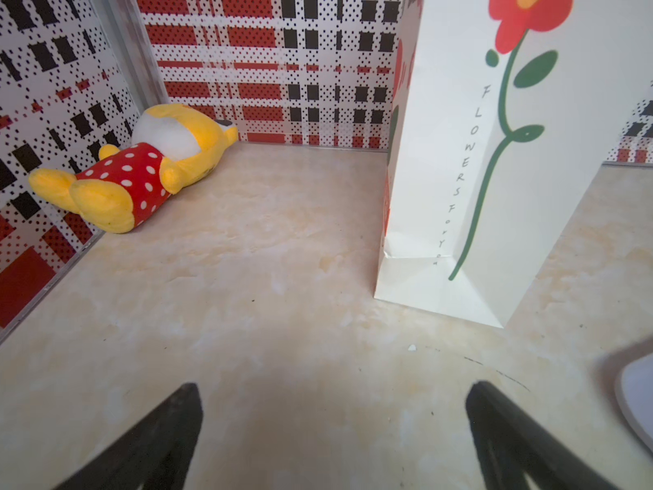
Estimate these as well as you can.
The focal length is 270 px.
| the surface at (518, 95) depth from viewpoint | 5.5 inches |
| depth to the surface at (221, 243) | 11.8 inches |
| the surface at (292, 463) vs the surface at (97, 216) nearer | the surface at (292, 463) |
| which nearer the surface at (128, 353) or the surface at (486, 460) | the surface at (486, 460) |
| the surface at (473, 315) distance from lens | 9.1 inches |
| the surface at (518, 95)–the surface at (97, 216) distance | 13.0 inches |
